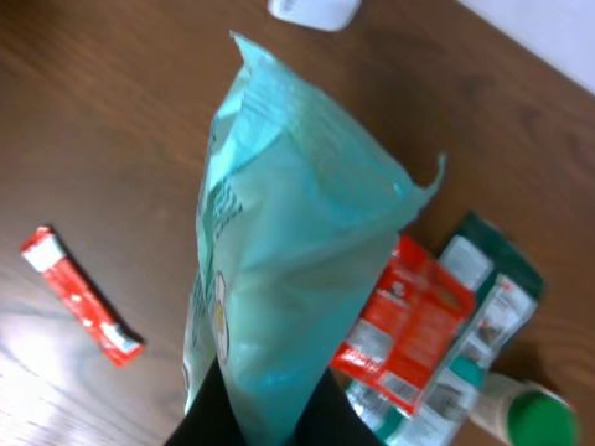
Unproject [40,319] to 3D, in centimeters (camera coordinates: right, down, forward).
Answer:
(-25.5, 9.5, 37.4)

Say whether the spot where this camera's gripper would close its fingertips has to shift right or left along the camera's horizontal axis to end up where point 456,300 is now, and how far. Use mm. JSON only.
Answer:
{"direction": "right", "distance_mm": 186}

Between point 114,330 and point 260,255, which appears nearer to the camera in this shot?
point 260,255

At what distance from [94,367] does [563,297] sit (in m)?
0.568

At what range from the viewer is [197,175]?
1.387ft

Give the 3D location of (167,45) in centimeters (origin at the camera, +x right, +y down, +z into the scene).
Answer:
(-13.9, -19.1, 41.8)

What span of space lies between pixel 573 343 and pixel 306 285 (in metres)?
0.603

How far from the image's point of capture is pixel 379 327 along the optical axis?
1.419ft

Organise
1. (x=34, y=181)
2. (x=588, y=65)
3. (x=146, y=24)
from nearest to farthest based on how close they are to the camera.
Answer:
(x=34, y=181) → (x=146, y=24) → (x=588, y=65)

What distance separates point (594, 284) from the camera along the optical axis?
560 millimetres

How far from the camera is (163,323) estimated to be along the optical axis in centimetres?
40.7

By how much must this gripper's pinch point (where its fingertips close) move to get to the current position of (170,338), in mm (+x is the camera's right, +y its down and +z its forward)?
(-124, 87, 314)

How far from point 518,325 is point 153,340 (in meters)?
0.429

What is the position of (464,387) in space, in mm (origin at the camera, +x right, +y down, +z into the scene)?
(189, 188, 477)

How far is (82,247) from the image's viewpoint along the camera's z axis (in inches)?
15.26

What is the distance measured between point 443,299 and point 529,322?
0.506 feet

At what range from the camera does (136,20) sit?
41.0 centimetres

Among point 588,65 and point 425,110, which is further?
point 588,65

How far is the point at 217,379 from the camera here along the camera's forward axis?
7.0 cm

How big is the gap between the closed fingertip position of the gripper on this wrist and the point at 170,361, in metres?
0.354

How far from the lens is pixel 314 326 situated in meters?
0.075

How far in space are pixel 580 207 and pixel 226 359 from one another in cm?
62.0

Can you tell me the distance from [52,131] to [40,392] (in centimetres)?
26.0

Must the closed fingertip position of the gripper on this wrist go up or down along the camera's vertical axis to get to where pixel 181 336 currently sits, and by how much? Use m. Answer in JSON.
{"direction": "down", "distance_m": 0.085}

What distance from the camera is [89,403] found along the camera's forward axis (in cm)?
38.4

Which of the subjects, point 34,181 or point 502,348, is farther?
point 502,348

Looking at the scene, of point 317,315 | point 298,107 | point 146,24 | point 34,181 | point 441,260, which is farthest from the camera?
point 441,260
